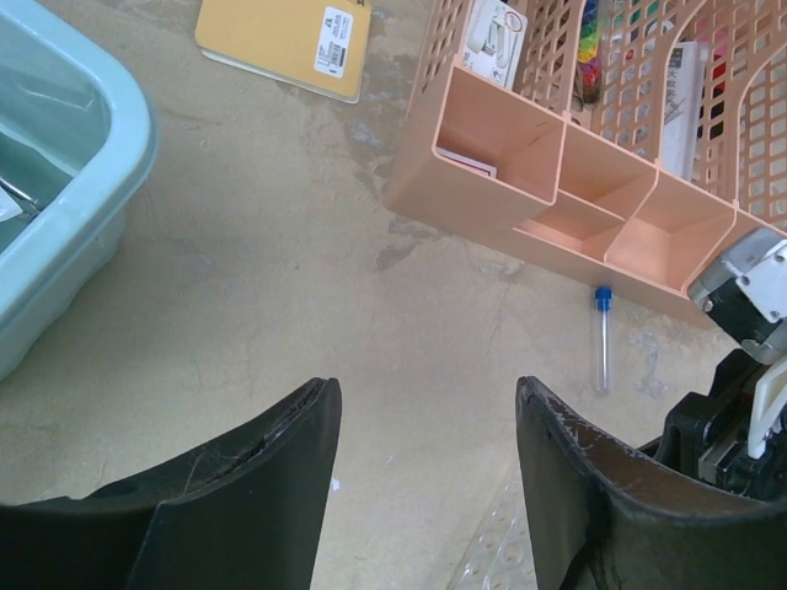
Input: Which of these two is farther away from the gripper's fingertips: the teal bin located at (27, 86) or the orange notepad? Format: JSON
Output: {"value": "orange notepad"}
Input: For the orange notepad to end up at the test tube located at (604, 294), does it shift right or left? Format: JSON
Output: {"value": "right"}
Input: Is the teal bin located at (27, 86) positioned nearer to the camera than the test tube, or farther away from it? Answer with closer or farther. Format: JSON
Output: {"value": "closer"}
Input: With the teal bin located at (27, 86) as the fixed target, is the test tube moved down or up in the image? Format: JSON
Output: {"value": "up"}
